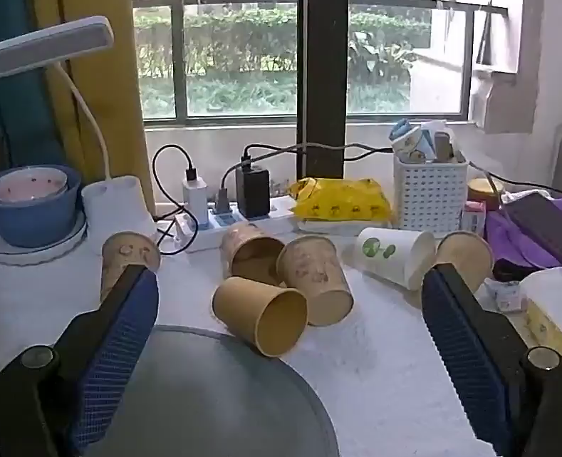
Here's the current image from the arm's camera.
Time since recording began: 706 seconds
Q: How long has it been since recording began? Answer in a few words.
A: 706 seconds
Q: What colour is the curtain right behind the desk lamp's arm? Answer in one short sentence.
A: The curtain is mustard yellow.
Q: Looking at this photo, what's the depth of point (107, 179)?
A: 608 mm
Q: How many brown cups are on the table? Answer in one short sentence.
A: There are five brown cups on the table.
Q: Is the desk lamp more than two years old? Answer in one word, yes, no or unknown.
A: Unknown
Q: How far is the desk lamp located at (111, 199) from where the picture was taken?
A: 595 mm
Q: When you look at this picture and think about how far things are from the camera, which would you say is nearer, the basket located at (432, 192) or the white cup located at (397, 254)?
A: the white cup
